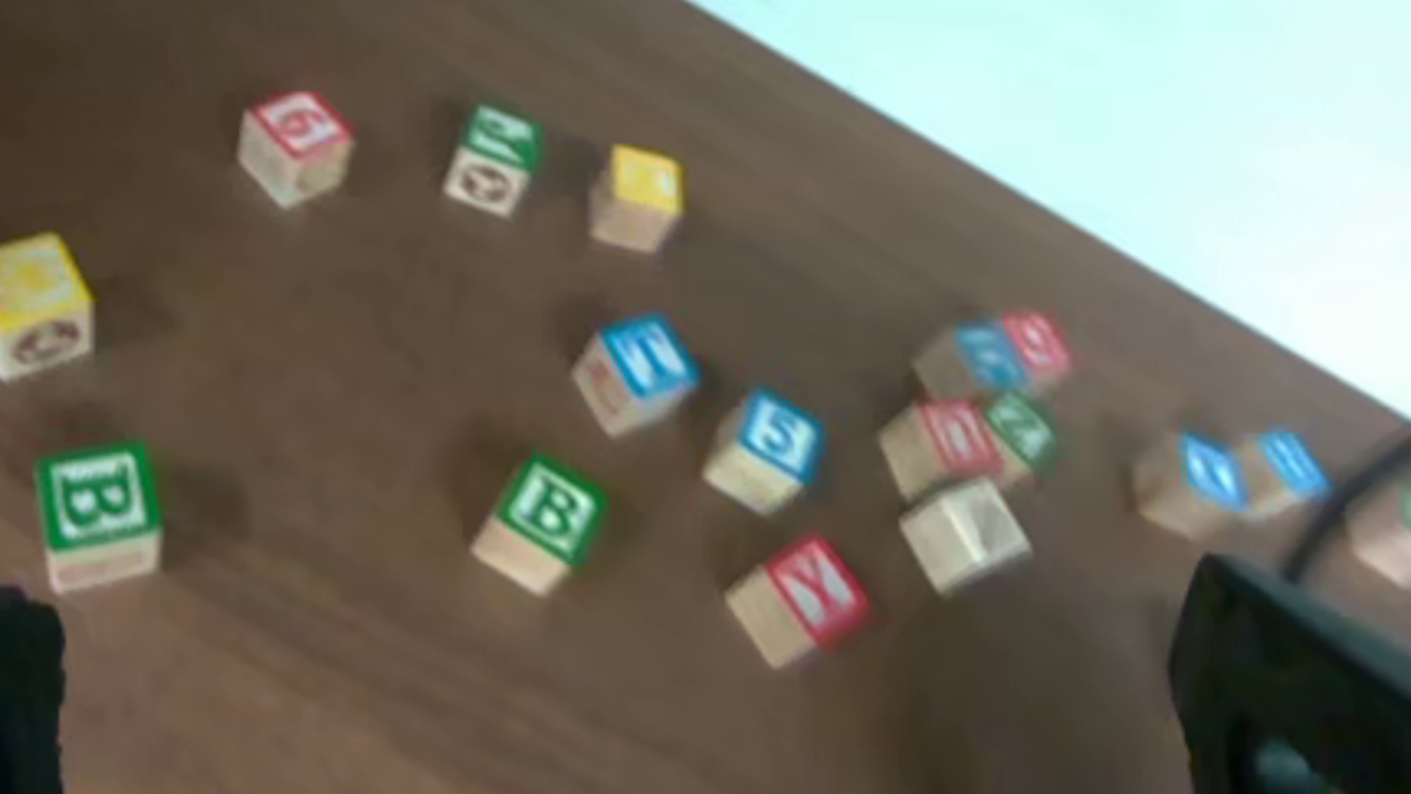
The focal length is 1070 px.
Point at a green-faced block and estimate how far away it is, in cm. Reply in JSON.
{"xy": [552, 506], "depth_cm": 35.9}
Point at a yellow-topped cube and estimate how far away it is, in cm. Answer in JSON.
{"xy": [638, 195], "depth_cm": 46.1}
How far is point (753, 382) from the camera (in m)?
0.463
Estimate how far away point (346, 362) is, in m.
0.400
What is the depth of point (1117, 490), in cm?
49.9
